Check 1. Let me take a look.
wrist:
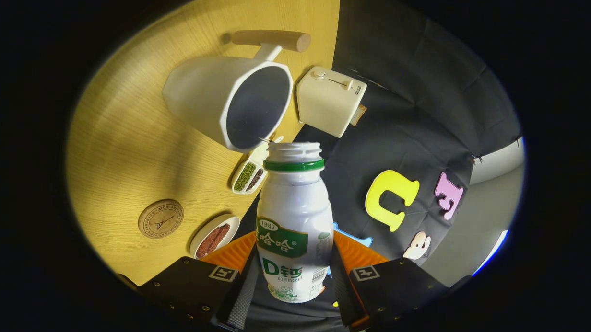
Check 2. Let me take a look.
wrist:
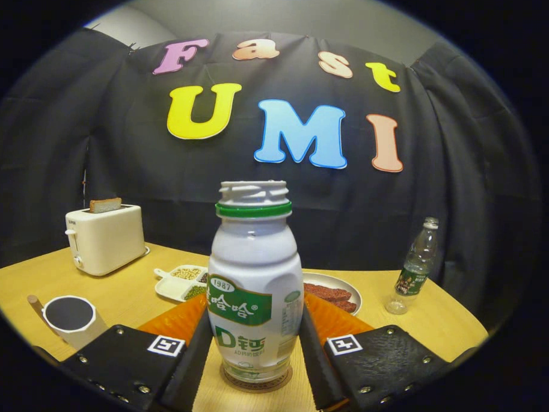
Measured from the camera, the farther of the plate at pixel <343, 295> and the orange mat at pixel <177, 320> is the plate.
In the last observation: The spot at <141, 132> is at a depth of 66.5 centimeters.
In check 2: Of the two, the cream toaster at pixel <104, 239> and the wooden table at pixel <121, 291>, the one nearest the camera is the wooden table.
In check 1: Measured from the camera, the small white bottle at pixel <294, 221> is 8.3 centimeters away.
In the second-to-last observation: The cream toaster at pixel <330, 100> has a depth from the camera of 33.8 centimeters.
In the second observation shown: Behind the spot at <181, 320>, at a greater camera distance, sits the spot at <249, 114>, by 58.6 centimeters.
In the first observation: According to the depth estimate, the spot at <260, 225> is 9.3 centimeters from the camera.
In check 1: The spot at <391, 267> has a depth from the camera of 6.0 centimeters.
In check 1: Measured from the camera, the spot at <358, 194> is 69.1 centimeters away.
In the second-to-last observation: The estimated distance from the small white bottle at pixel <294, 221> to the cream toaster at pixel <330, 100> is 34.3 centimeters.
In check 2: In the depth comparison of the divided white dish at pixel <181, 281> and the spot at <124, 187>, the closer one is the divided white dish at pixel <181, 281>.
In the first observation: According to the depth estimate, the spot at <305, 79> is 33.7 centimeters from the camera.
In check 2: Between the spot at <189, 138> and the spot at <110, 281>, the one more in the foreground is the spot at <110, 281>.
